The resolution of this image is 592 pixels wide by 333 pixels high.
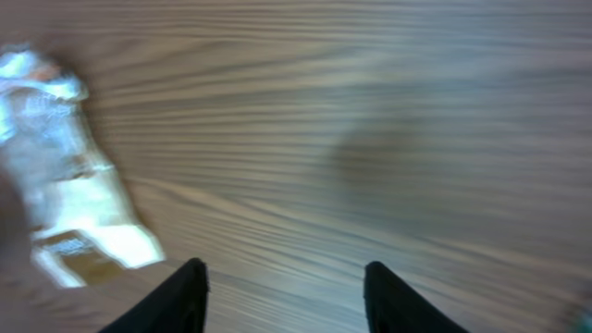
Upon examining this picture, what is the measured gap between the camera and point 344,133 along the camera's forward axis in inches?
8.10

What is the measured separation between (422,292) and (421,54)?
16.0 cm

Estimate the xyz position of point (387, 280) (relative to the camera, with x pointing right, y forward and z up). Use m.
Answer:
(0.024, 0.077, -0.030)

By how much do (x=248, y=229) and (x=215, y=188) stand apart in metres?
0.043

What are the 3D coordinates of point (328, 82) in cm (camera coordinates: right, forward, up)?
(2.4, 20.3, 5.6)

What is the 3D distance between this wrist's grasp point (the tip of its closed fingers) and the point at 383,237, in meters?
0.133

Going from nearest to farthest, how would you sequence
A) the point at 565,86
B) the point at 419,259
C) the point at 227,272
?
the point at 565,86 → the point at 419,259 → the point at 227,272

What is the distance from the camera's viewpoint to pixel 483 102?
176 millimetres

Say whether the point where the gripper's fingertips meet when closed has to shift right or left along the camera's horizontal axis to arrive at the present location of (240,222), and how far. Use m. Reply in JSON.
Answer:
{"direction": "left", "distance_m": 0.043}

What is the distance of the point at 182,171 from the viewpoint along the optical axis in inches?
10.05

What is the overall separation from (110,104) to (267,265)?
0.199 metres

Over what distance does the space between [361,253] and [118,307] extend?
26.9 cm

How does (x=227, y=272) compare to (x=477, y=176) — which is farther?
(x=227, y=272)

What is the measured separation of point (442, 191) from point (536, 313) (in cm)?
9.6

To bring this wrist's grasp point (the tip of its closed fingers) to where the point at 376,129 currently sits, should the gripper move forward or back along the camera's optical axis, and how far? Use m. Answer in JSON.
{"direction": "forward", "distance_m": 0.104}

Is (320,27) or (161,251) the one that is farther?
(161,251)

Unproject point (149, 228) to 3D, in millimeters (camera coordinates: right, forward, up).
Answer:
(-135, 279, -59)

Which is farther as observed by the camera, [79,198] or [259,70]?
[79,198]

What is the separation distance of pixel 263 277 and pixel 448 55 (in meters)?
0.210

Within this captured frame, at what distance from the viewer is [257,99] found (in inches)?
8.71

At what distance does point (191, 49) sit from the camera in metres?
0.231

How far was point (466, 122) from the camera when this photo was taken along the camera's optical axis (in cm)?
18.1

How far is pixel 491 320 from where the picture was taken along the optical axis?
19.8 cm

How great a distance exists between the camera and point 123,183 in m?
0.280

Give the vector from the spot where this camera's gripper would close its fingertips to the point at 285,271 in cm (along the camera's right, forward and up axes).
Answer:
(-0.6, 14.7, -5.1)

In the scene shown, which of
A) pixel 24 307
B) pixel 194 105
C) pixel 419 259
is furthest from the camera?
pixel 24 307

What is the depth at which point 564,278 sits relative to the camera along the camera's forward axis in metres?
0.180
